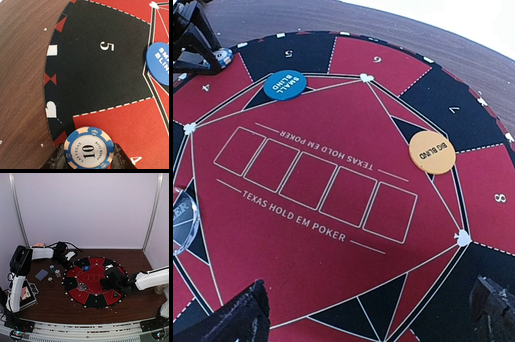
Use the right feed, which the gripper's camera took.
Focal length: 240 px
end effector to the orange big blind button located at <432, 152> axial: 153 mm.
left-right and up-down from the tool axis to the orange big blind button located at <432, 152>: Right by 59 mm and up by 11 mm.
